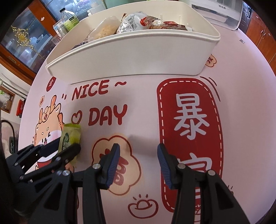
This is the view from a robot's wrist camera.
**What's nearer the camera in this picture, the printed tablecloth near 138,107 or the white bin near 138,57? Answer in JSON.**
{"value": "white bin"}

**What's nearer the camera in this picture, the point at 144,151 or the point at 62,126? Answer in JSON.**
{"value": "point at 144,151"}

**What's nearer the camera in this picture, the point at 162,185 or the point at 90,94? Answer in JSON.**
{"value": "point at 162,185"}

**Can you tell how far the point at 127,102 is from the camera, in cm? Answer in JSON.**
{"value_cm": 16.0}

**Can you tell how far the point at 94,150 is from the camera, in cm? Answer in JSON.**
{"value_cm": 14.9}

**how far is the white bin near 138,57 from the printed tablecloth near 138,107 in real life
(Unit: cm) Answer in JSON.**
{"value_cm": 7.2}

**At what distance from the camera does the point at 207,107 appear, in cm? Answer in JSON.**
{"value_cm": 13.3}

